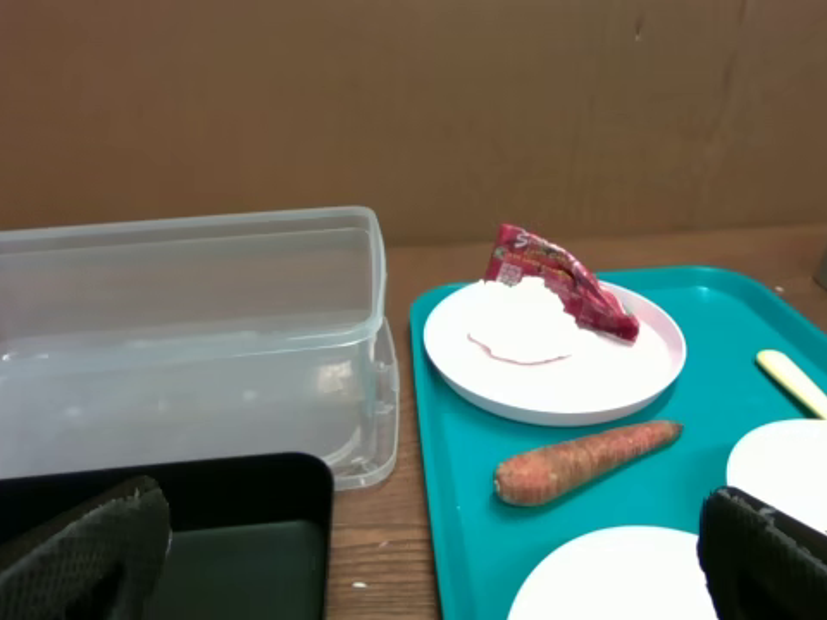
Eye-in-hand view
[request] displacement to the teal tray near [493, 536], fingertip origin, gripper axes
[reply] 1.2in right, 6.1in down, 5.2in forward
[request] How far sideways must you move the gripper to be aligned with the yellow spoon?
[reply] 9.2in right
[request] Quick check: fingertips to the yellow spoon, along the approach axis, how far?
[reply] 10.2in
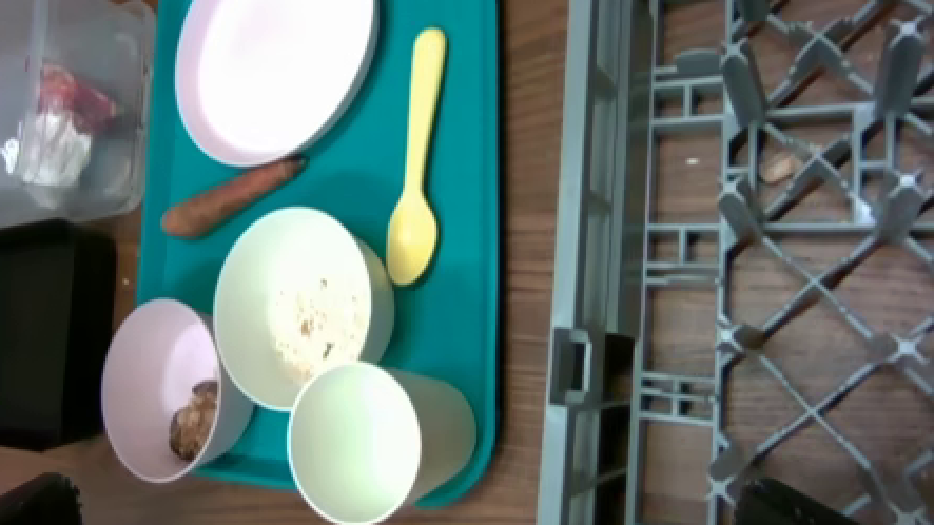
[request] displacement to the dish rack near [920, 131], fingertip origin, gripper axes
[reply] 8.3in right, 0.2in up, 8.1in forward
